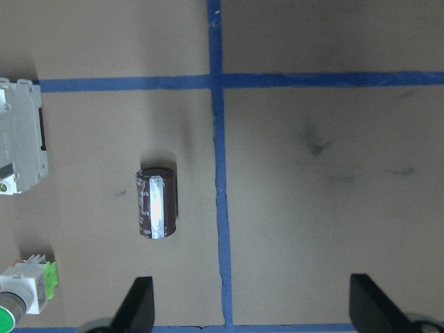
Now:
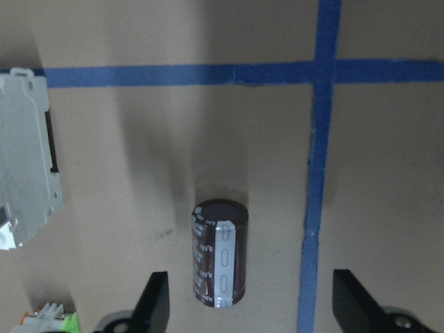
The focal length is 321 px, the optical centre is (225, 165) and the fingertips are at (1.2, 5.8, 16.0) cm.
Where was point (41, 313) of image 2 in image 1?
[29, 261]
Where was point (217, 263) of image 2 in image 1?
[152, 204]
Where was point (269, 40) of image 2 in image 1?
[181, 62]
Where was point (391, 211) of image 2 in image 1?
[271, 171]
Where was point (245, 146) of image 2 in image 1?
[171, 130]
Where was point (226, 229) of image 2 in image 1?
[156, 180]
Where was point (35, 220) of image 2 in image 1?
[30, 179]
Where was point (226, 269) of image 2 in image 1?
[158, 209]
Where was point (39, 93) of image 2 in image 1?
[36, 95]
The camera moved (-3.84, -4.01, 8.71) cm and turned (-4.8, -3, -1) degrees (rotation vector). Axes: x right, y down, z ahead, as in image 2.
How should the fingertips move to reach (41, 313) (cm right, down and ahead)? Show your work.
Match in image 1: (29, 261)
Lens distortion: small
Without the rotation = (29, 261) rotated by (4.8, 3, 1) degrees = (54, 227)
Parallax in y = 227 − 313 = -86 px
Pixels from centre = 227 − 165 = 62 px
Depth = (focal length × move down − pixels from centre × move ahead) / parallax = (321 × (-4.01) − 62 × 8.71) / (-86) = (-1287.21 − 540.02) / (-86) = -1827.23 / (-86) = 21.2 cm
Right of the camera = (x − centre x) × depth / focal length = (41 − 225) × 21.2 / 321 = -12.2 cm
Down from the camera = (y − centre y) × depth / focal length = (313 − 165) × 21.2 / 321 = 9.8 cm
From the fingertips = (right, down, depth) − fingertips = (-12.2, 9.8, 21.2) − (1.2, 5.8, 16.0) = (-13.4, 4.0, 5.2) cm
Would the fingertips close on that exact spot? no
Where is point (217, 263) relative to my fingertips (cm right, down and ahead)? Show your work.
Match in image 1: (152, 204)
Lens distortion: small
Without the rotation = (152, 204) rotated by (4.8, 3, 1) degrees = (169, 176)
Parallax in y = 176 − 263 = -87 px
Pixels from centre = 176 − 165 = 11 px
Depth = (focal length × move down − pixels from centre × move ahead) / parallax = (321 × (-4.01) − 11 × 8.71) / (-87) = (-1287.21 − 95.81) / (-87) = -1383.02 / (-87) = 15.9 cm
Right of the camera = (x − centre x) × depth / focal length = (217 − 225) × 15.9 / 321 = -0.4 cm
Down from the camera = (y − centre y) × depth / focal length = (263 − 165) × 15.9 / 321 = 4.9 cm
From the fingertips = (right, down, depth) − fingertips = (-0.4, 4.9, 15.9) − (1.2, 5.8, 16.0) = (-1.6, -0.9, -0.1) cm
Would the fingertips close on that exact spot? maybe
